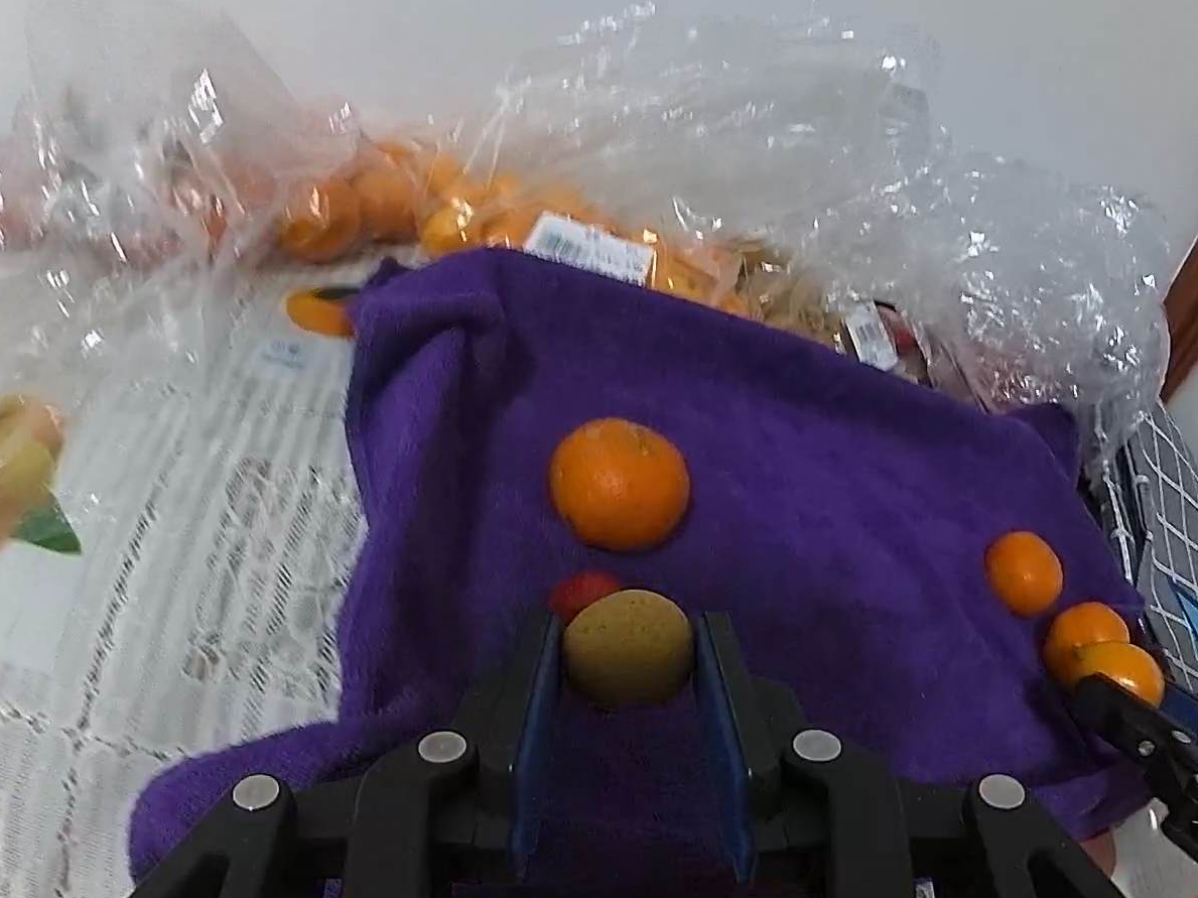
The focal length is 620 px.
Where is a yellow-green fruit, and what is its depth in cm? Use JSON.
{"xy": [627, 647], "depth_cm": 11.1}
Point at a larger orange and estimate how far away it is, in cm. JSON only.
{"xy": [622, 484], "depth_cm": 17.2}
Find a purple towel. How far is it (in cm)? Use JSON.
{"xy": [850, 502], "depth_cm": 25.1}
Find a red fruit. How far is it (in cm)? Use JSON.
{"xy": [582, 584], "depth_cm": 15.2}
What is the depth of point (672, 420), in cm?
24.5
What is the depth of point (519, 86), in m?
0.267
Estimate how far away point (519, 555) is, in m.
0.176
